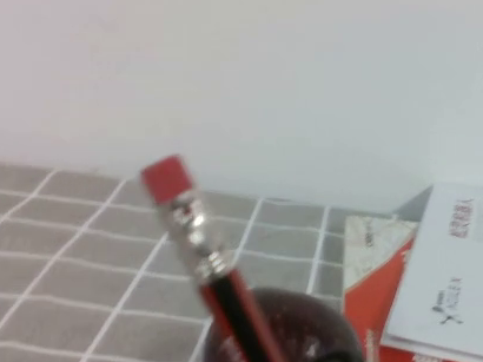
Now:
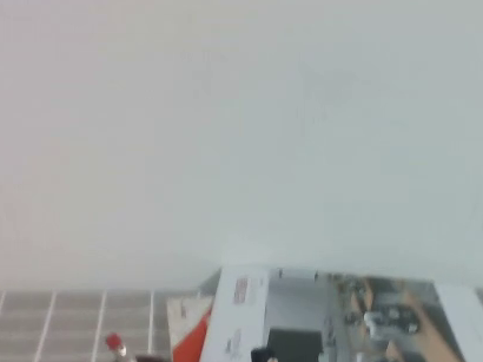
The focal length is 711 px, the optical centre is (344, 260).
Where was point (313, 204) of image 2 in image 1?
out of view
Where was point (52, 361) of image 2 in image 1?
[161, 283]
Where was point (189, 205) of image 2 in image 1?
[398, 71]
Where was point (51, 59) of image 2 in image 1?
out of view
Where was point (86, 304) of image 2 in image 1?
[231, 210]
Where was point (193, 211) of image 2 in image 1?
[404, 82]
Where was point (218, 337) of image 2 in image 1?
[422, 285]
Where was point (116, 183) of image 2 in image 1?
[291, 20]
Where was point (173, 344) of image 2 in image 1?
[347, 286]
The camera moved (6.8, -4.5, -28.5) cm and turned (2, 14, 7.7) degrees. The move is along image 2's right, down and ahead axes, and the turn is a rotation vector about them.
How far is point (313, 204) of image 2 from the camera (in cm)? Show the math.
Same point in image 1: out of view, so can't triangulate
Depth ≈ 76.9 cm
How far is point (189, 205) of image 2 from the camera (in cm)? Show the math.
Same point in image 1: (398, 71)
Lens distortion: small
With the camera's turn undone = (398, 71) rotated by (-2, -14, -7.7) degrees = (199, 101)
Disparity in y = 101 - 205 = -104 px
Pixels from centre = 101 - 260 = -159 px
Depth = (focal length · move down - pixels from centre · move ahead) / disparity = (711 · (-4.5) - (-159) · (-28.5)) / (-104) = (-3199.5 - 4531.5) / (-104) = -7731 / (-104) = 74.3 cm
